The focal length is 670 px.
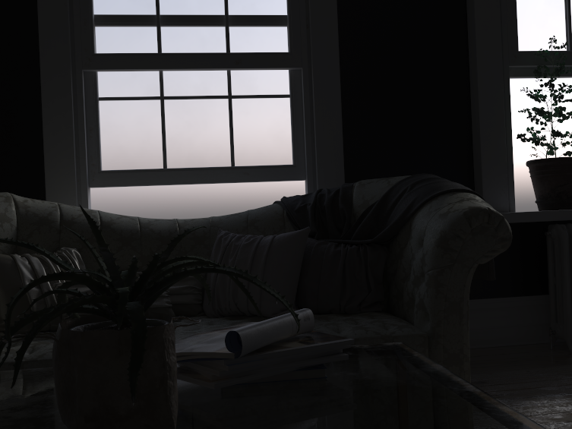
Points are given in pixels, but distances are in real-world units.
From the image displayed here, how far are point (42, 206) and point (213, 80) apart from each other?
137cm

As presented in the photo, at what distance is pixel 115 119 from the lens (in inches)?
168

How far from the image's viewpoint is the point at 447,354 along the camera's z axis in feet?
9.20

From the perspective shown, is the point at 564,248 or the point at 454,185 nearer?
the point at 454,185

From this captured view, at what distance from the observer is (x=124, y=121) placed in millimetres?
4284

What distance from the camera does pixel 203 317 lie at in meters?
3.39

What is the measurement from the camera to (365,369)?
154 cm

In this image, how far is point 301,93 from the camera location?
4.39 meters

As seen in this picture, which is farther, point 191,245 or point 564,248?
point 564,248

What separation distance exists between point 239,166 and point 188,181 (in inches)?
13.2

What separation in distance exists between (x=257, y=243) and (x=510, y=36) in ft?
7.88

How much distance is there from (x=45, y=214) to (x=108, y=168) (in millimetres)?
762

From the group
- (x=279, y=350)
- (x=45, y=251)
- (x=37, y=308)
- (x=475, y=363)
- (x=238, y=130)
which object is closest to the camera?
(x=45, y=251)

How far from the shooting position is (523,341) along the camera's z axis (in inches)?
179

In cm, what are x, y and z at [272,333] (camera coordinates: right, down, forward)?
(-3, 25, 141)

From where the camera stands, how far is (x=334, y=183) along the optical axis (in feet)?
14.2

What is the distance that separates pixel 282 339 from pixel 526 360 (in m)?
3.01

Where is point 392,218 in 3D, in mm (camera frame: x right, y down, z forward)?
(539, 19, 3396)

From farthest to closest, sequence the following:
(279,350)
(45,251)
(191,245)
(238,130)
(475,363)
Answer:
1. (238,130)
2. (475,363)
3. (191,245)
4. (279,350)
5. (45,251)

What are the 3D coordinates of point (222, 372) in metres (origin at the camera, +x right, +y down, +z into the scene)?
(-0.13, 0.31, 1.34)

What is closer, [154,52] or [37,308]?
[37,308]

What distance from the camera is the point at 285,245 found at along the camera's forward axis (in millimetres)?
3363

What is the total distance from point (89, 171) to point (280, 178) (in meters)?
1.19
